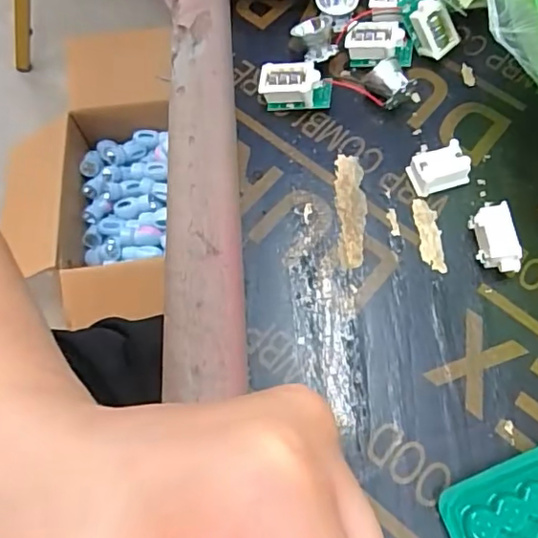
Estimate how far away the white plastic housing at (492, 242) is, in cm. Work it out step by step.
Edges: (488, 203), (505, 273)
Physical span ≈ 3.2 cm
Apparent span = √((505 - 488)² + (273 - 203)²) = 72 px
Focal length ≈ 550 px
Depth = focal length · physical span / apparent span = 550 · 3.2 / 72 = 24.4 cm
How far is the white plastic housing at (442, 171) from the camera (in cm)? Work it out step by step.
Edges: (409, 180), (469, 157)
Physical span ≈ 3.1 cm
Apparent span = √((469 - 409)² + (180 - 157)²) = 64 px
Depth = focal length · physical span / apparent span = 550 · 3.1 / 64 = 26.6 cm
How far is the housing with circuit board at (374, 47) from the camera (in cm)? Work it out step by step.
Edges: (343, 44), (412, 44)
Physical span ≈ 3.6 cm
Apparent span = 412 - 343 = 69 px
Depth = focal length · physical span / apparent span = 550 · 3.6 / 69 = 28.7 cm
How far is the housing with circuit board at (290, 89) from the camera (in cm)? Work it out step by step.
Edges: (257, 87), (332, 85)
Physical span ≈ 3.8 cm
Apparent span = √((332 - 257)² + (87 - 85)²) = 75 px
Depth = focal length · physical span / apparent span = 550 · 3.8 / 75 = 27.9 cm
